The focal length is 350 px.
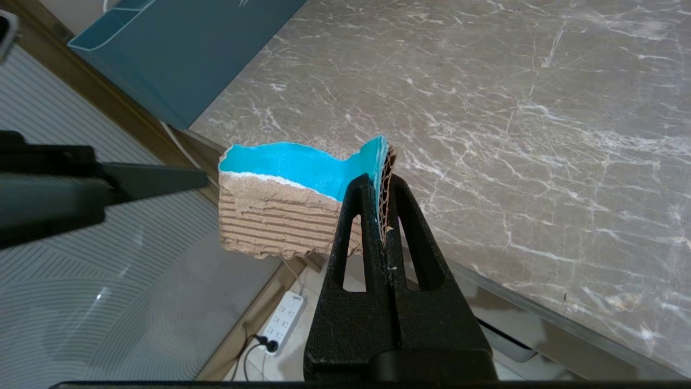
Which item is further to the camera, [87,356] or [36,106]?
[87,356]

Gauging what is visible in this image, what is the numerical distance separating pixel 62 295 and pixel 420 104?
87.8 centimetres

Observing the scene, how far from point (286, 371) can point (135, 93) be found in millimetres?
1011

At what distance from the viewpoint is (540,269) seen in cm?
30.9

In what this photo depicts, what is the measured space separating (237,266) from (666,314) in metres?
1.09

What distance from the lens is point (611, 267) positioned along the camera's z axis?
0.954 ft

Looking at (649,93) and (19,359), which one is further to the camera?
(19,359)

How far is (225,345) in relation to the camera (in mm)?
1203

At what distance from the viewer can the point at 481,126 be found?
41.5 centimetres

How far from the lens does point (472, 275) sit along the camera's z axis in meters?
0.34

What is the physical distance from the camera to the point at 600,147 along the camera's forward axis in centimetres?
35.1

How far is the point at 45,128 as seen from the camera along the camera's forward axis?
25.74 inches

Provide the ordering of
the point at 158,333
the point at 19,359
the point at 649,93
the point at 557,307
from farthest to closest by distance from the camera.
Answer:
the point at 158,333 > the point at 19,359 > the point at 649,93 > the point at 557,307

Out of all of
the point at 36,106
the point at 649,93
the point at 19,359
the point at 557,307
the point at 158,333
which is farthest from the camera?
the point at 158,333

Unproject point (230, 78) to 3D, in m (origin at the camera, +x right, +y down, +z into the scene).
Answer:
(-0.220, -0.220, 0.661)

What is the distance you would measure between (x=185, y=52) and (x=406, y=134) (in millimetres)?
402

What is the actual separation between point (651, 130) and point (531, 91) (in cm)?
12.6

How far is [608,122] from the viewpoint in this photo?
362mm

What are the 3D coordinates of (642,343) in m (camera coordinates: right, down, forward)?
(0.223, 0.113, 0.258)

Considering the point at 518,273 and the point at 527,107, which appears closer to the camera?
the point at 518,273

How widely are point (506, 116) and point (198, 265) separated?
0.94 meters

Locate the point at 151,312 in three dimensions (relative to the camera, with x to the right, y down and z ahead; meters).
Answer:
(-0.538, 0.328, 0.960)

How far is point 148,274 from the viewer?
921 mm
